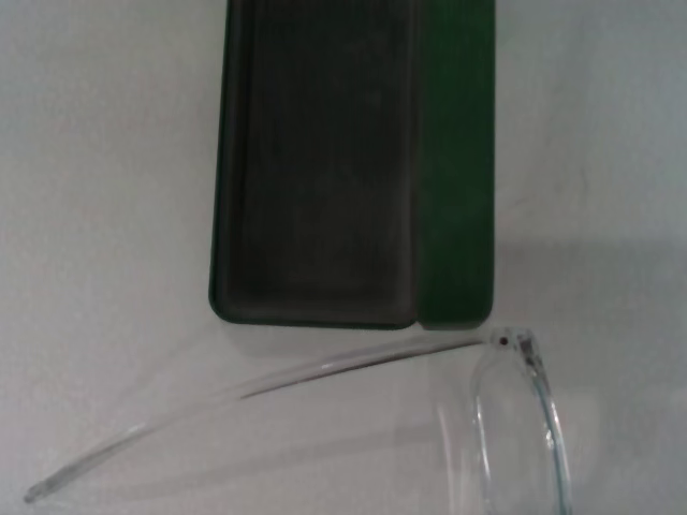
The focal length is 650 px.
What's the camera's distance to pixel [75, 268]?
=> 20.1 centimeters.
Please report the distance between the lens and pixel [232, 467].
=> 19.8 centimeters.
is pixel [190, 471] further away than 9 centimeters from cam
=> Yes.
